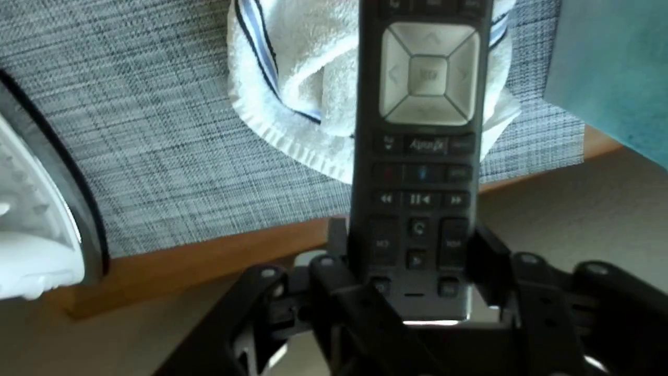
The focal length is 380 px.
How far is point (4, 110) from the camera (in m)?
0.278
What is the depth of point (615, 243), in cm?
34.3
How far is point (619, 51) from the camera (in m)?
0.217
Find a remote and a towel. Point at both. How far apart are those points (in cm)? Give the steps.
Remote: pixel (423, 35), depth ≈ 13.2 cm
Towel: pixel (293, 38), depth ≈ 25.2 cm
Gap across the image ≈ 7.5 cm
Depth gap = 25.2 - 13.2 = 12.0 cm
Straight-line distance = sqrt(gap across the image^2 + depth gap^2) = sqrt(7.5^2 + 12.0^2) = 14.2 cm
